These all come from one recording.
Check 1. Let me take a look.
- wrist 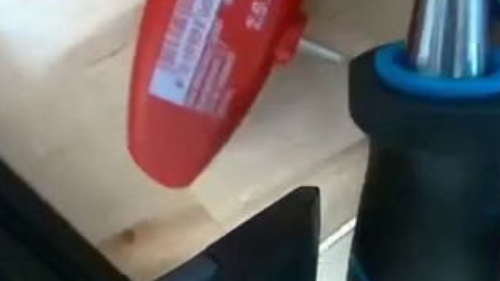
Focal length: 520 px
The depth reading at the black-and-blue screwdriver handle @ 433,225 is 8.2 centimeters.
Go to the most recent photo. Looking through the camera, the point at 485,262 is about 8.4 centimeters away.
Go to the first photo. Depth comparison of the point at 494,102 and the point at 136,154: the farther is the point at 136,154.
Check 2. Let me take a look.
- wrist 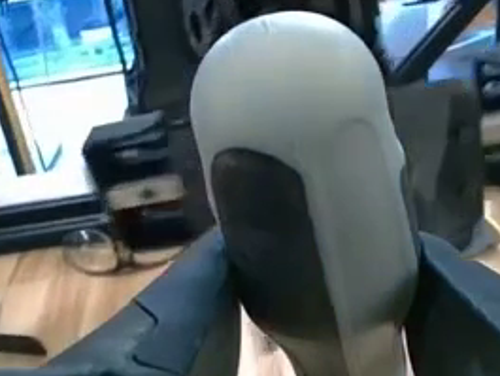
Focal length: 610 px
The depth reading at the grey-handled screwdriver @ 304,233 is 8.4 centimeters.
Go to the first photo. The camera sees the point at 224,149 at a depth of 12.4 centimeters.
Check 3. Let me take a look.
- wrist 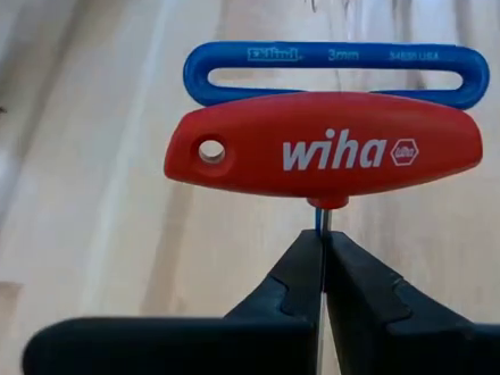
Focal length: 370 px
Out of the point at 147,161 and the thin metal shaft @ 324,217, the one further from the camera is the point at 147,161.
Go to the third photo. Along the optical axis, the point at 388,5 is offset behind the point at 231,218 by 3.2 centimeters.
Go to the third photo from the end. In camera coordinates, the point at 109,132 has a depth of 12.8 centimeters.
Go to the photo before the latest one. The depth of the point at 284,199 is 8.3 centimeters.
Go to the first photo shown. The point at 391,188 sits 8.4 centimeters from the camera.
